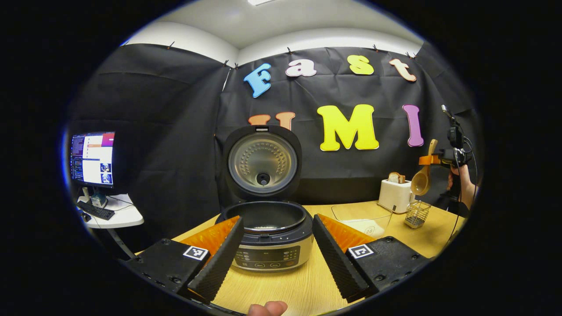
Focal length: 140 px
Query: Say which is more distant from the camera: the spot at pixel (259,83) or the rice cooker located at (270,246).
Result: The spot at pixel (259,83).
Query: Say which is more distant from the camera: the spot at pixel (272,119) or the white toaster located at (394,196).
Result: The spot at pixel (272,119).
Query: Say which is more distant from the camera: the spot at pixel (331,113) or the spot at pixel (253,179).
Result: The spot at pixel (331,113).
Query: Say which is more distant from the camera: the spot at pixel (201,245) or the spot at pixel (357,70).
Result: The spot at pixel (357,70).
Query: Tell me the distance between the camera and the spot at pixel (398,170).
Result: 54.5 centimetres.
